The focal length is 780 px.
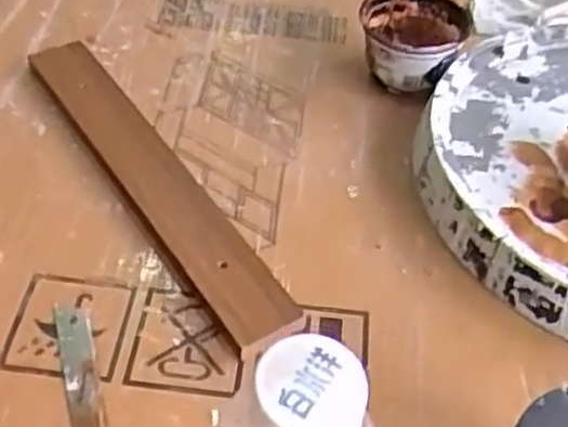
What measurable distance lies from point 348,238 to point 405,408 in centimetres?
11.9

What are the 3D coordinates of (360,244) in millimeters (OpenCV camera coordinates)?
(48, 19, 486)

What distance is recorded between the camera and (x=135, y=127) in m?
0.524

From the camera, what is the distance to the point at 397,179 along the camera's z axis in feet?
1.710

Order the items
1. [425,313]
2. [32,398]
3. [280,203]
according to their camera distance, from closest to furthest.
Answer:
[32,398] → [425,313] → [280,203]

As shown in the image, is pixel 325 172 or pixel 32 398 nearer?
pixel 32 398

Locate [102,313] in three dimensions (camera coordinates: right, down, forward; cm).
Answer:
(-10.2, 5.6, 43.8)

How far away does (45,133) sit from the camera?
534 millimetres

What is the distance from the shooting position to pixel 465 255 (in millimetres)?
463

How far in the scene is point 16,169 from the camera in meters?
0.509

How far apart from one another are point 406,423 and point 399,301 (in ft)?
0.255

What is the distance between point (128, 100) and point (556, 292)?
304mm

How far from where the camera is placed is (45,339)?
0.427 meters

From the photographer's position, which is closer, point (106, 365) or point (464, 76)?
point (106, 365)

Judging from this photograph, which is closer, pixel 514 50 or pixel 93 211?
pixel 93 211

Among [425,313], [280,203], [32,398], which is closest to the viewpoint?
[32,398]

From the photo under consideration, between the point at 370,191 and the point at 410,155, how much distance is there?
4.2 cm

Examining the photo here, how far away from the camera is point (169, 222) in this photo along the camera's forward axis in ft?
1.555

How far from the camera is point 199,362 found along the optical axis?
0.424 m

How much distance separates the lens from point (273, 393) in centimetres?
21.1

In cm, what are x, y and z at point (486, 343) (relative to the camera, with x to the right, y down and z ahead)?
(11.3, 7.2, 43.3)

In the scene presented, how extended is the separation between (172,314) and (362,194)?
151 millimetres

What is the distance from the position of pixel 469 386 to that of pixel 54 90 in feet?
1.122
